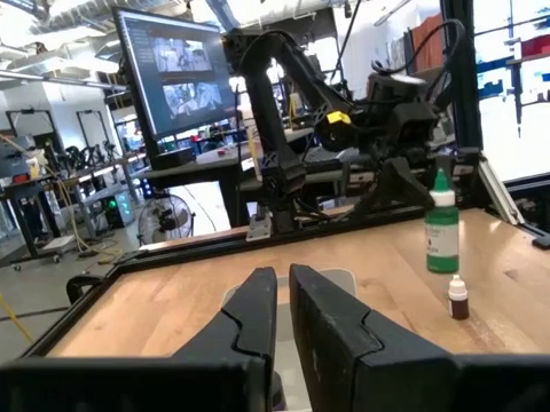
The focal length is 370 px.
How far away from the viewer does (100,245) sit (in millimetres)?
3934

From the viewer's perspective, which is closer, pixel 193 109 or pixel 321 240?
pixel 321 240

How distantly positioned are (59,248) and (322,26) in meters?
4.180

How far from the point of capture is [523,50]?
4.160 meters

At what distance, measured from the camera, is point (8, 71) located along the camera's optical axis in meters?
4.295

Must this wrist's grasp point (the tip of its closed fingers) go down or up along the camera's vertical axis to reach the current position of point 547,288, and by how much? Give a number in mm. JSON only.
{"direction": "down", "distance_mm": 73}

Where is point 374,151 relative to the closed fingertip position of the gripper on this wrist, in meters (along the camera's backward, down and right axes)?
(-0.403, -0.093, 0.131)

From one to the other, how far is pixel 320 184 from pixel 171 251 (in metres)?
0.427

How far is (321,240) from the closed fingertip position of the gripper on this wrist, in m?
0.621

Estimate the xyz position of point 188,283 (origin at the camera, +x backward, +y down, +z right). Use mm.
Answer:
(-660, 140, -158)

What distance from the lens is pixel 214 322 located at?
70 mm

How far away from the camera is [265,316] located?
0.240 feet

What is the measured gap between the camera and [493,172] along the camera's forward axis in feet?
2.223

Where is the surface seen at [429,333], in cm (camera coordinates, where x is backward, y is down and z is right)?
(-40.0, 13.4, 16.0)

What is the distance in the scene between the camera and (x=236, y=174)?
1134mm

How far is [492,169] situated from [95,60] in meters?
5.203

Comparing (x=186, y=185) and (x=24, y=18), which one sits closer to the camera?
(x=186, y=185)

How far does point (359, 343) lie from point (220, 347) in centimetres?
2.3

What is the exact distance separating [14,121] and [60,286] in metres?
2.406

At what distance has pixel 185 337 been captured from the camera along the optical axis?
48.6 centimetres

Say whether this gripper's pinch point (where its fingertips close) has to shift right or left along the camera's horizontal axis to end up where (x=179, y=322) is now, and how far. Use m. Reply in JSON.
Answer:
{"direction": "left", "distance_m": 0.140}

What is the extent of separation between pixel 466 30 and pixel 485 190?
10.86 inches

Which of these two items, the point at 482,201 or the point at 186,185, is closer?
the point at 482,201

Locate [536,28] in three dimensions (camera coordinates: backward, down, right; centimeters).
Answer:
(-408.4, -184.7, 270.2)

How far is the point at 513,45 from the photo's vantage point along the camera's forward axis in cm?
414.6

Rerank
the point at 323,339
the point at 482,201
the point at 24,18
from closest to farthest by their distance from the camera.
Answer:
the point at 323,339
the point at 482,201
the point at 24,18

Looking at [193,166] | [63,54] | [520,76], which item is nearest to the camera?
[193,166]
